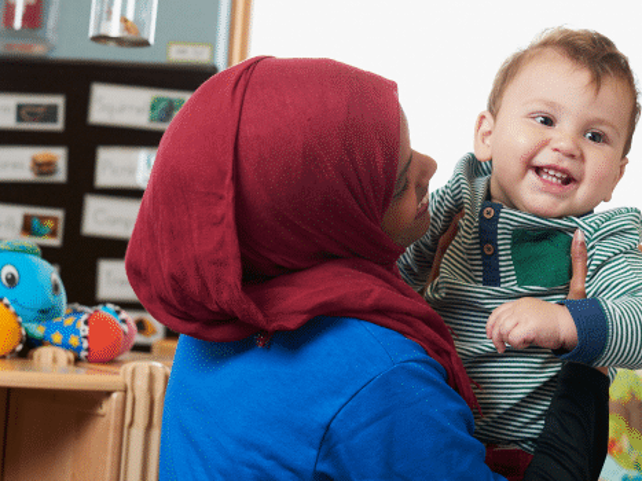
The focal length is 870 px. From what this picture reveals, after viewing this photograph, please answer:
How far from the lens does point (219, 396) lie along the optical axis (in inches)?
31.5

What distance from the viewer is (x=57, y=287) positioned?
2.08m

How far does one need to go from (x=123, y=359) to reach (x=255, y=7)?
1.73 m

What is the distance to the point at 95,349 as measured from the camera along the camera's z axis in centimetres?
195

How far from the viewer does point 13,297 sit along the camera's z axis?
196 cm

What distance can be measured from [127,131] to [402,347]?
2.77 meters

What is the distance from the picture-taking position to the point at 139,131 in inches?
130

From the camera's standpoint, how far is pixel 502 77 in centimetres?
110

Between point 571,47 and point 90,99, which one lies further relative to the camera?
point 90,99

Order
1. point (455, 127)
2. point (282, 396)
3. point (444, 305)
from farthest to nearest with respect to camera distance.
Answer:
point (455, 127)
point (444, 305)
point (282, 396)

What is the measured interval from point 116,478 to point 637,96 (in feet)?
3.83

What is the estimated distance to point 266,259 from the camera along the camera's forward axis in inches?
30.2

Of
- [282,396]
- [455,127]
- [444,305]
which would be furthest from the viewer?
[455,127]

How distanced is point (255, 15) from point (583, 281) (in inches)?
106

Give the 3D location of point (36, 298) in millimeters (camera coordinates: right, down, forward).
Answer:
(-639, 132, 1989)

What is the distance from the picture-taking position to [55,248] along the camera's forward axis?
11.0 feet

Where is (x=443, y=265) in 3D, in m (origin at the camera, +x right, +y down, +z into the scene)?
(0.15, 0.03, 1.02)

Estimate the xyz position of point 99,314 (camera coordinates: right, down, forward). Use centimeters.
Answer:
(-50, 17, 198)

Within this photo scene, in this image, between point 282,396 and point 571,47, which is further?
point 571,47

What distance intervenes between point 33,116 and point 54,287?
5.06 ft

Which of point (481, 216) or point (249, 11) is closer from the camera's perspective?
point (481, 216)

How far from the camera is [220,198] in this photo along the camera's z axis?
0.71 metres

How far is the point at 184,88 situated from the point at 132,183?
41 cm
